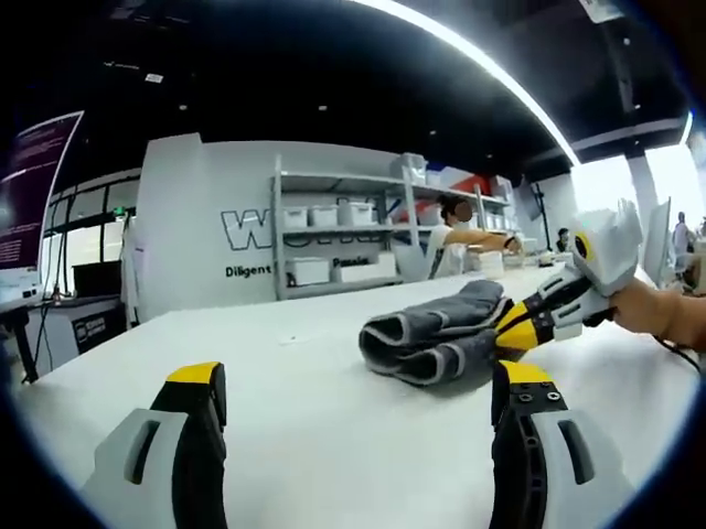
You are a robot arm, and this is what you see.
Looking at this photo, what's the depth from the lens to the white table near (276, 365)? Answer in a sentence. From the lens, the white table near (276, 365) is about 0.29 metres away.
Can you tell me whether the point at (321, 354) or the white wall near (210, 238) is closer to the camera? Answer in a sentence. Measured from the camera, the closer of the point at (321, 354) and the white wall near (210, 238) is the point at (321, 354).
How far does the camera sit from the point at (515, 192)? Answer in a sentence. The distance from the camera to the point at (515, 192) is 4.44 metres.
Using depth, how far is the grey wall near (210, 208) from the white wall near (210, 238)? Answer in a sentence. As the crow flies, the grey wall near (210, 208) to the white wall near (210, 238) is 0.35 metres.
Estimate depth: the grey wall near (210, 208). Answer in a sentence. The camera sees the grey wall near (210, 208) at a depth of 2.23 metres.
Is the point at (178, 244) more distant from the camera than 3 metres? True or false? False
